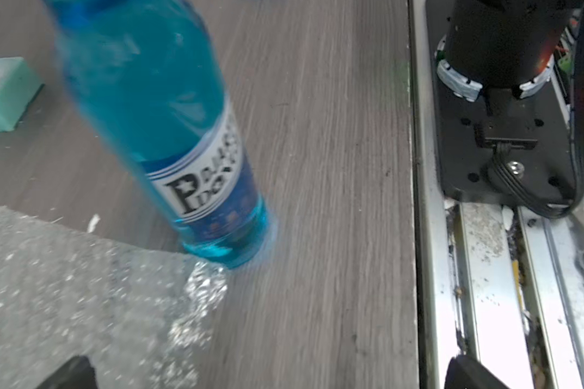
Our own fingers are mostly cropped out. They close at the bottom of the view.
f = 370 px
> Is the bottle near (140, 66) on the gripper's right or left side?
left
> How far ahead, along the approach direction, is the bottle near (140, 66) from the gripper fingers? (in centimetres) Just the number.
5.7
